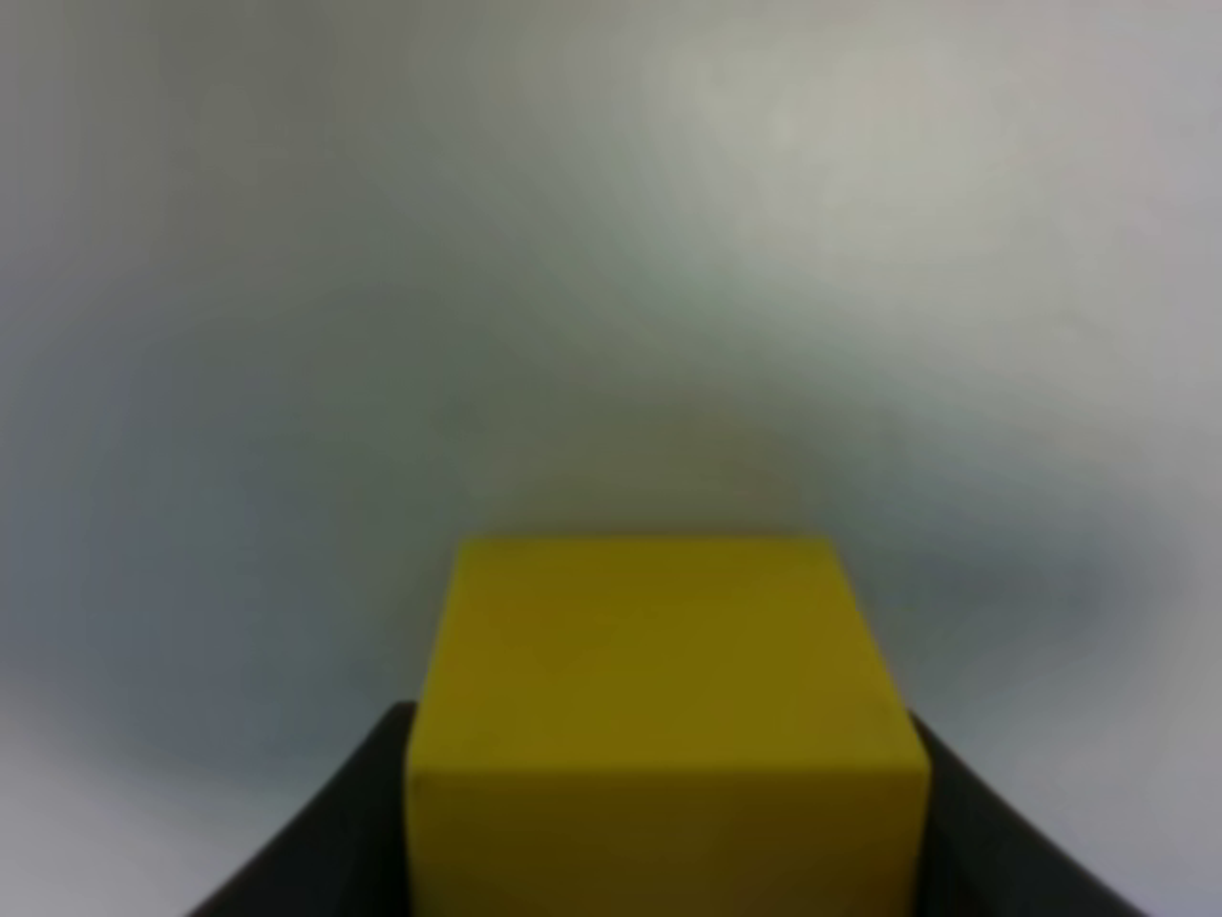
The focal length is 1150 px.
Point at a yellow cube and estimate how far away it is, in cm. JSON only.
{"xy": [663, 726], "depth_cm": 9.3}
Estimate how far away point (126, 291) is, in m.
0.11
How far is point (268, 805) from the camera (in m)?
0.14
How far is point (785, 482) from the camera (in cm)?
12.7
